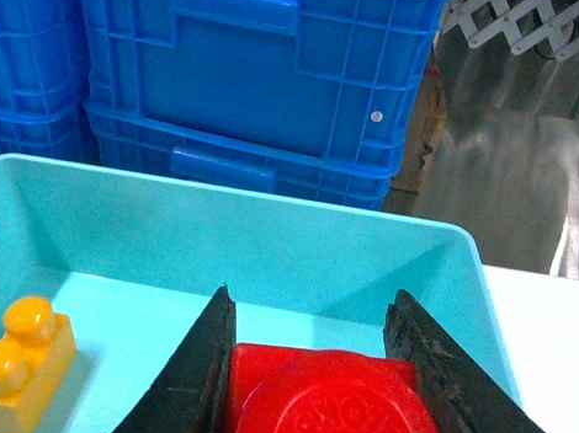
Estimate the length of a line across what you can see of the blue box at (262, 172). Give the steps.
Real span ≈ 29.4 cm
Edges: (94, 133), (382, 201)
Span in pixels = sqrt((382 - 94)^2 + (201 - 133)^2) = 296 px
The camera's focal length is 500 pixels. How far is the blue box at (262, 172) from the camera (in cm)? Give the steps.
Distance = focal length * real span / span in pixels = 500 * 29.4 / 296 = 49.7 cm
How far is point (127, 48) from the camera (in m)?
0.44
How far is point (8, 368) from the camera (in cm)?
24.9
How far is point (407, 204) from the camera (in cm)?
90.7
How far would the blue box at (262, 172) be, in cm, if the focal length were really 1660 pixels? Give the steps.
Distance = focal length * real span / span in pixels = 1660 * 29.4 / 296 = 164.9 cm
